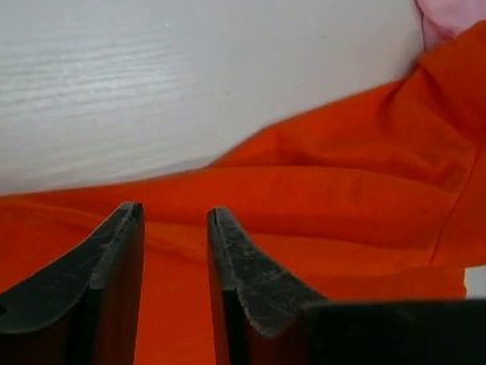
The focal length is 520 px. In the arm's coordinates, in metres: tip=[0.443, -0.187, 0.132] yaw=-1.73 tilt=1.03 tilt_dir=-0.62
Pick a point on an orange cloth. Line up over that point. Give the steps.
Orange cloth: pixel (474, 161)
Where the gripper would land: (37, 186)
Offset right in the image ≈ 0.272 m
Offset up in the image ≈ 0.006 m
Image right, in the arm's axes = (cos(yaw), sin(yaw)) = (cos(-1.73), sin(-1.73)) = (-0.159, -0.987)
Image up, in the arm's axes = (-sin(yaw), cos(yaw)) = (0.987, -0.159)
Move = offset right * image right + offset up * image up = 0.272 * (-0.159, -0.987) + 0.006 * (0.987, -0.159) = (-0.037, -0.269) m
Goal = tip + move = (0.443, -0.187) + (-0.037, -0.269) = (0.406, -0.456) m
Length of the move = sqrt((-0.037)^2 + (-0.269)^2) = 0.272 m
Lined up already (within 0.02 m)? 0.272 >= 0.02, so no
